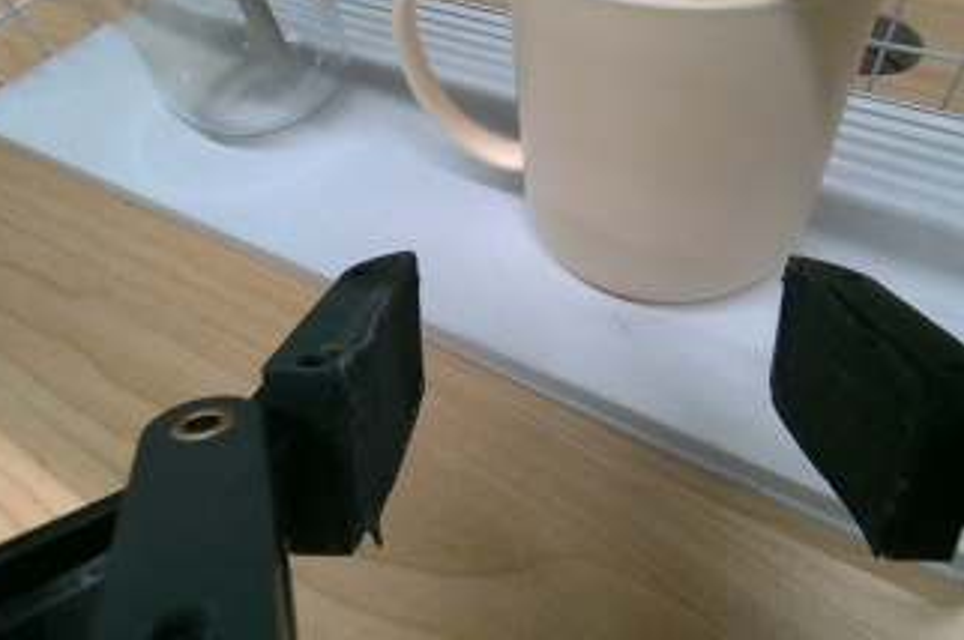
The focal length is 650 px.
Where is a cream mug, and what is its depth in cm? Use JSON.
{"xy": [690, 22], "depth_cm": 11.5}
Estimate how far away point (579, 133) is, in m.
0.146
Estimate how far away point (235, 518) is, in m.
0.055
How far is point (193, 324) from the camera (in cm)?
21.3
